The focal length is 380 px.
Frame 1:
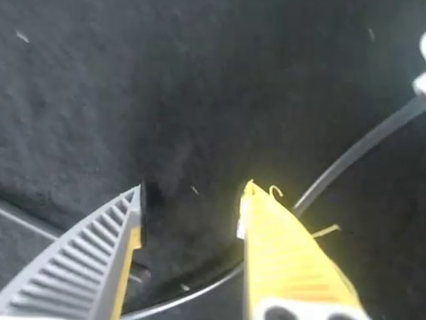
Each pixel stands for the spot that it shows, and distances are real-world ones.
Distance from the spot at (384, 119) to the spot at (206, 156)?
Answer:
The estimated distance from the spot at (384, 119) to the spot at (206, 156) is 5.6 centimeters.
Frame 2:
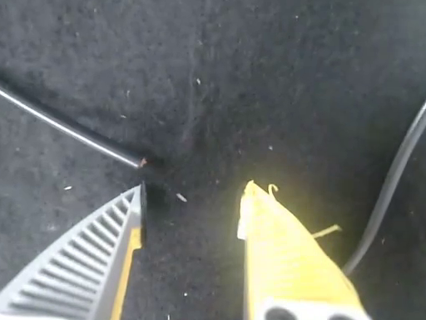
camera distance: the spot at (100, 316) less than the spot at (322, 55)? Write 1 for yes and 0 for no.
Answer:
1
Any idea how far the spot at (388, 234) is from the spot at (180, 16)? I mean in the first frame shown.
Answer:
Going straight from the spot at (388, 234) to the spot at (180, 16) covers 10.0 centimeters.
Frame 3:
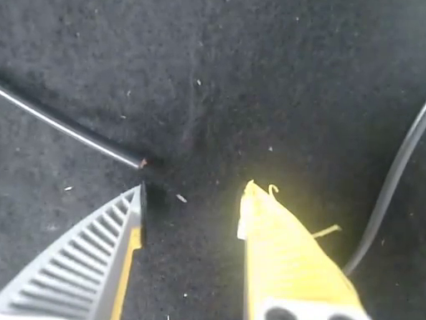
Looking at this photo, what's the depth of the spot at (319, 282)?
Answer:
From the lens, the spot at (319, 282) is about 8.2 centimeters away.
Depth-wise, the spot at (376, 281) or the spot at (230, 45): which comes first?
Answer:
Comparing the spot at (376, 281) with the spot at (230, 45), the nearer to the camera is the spot at (230, 45).
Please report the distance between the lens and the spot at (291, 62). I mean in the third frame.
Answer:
The camera sees the spot at (291, 62) at a depth of 11.7 centimeters.
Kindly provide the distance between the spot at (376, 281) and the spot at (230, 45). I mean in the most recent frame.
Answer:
The vector from the spot at (376, 281) to the spot at (230, 45) has a length of 9.9 centimeters.
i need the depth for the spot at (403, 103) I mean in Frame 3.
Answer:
Along the camera's viewing axis, the spot at (403, 103) is 12.5 centimeters out.
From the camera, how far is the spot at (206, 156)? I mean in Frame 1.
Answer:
As far as I can tell, the spot at (206, 156) is 12.0 centimeters from the camera.
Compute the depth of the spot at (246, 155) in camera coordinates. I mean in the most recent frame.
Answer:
The spot at (246, 155) appears at a camera distance of 12.3 centimeters.
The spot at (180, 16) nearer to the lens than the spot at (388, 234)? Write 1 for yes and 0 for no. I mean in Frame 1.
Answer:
1
